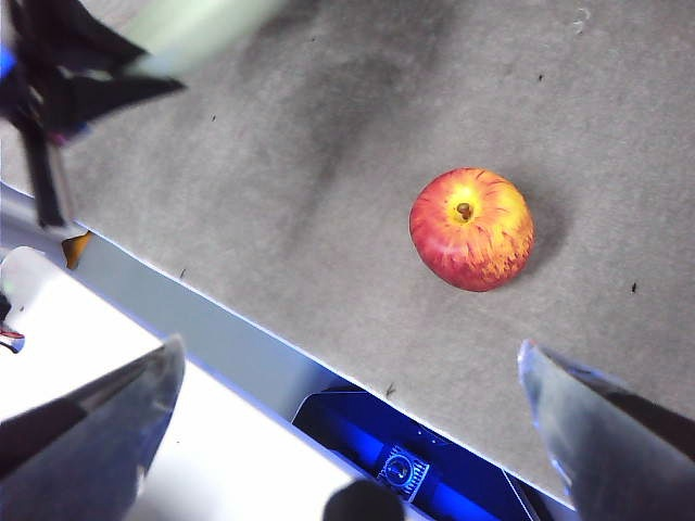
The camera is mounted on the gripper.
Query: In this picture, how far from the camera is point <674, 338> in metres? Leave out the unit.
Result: 0.274
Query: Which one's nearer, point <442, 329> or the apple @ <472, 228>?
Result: apple @ <472, 228>
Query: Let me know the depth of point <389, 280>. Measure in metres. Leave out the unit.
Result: 0.354
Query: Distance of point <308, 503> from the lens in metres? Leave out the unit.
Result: 0.321
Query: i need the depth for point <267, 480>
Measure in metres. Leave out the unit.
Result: 0.337
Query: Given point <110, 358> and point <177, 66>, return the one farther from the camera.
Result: point <110, 358>
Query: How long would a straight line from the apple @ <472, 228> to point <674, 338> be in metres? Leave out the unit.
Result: 0.128
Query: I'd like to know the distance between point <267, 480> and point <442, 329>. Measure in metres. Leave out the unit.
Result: 0.158
